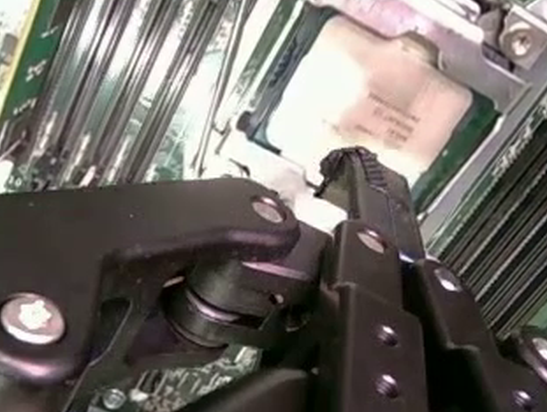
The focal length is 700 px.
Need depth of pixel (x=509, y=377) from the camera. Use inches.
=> Pixel (x=509, y=377) sits about 3.9 inches away.
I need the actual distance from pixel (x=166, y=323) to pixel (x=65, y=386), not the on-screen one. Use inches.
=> Around 1.6 inches, point to point.
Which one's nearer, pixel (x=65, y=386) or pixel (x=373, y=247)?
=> The nearer one is pixel (x=65, y=386).
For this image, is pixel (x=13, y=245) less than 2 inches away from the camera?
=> no
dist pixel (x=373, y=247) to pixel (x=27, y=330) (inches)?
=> 2.6 inches or so.
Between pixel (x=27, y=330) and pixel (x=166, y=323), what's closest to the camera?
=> That would be pixel (x=27, y=330).
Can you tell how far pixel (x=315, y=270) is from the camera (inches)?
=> Approximately 4.7 inches.
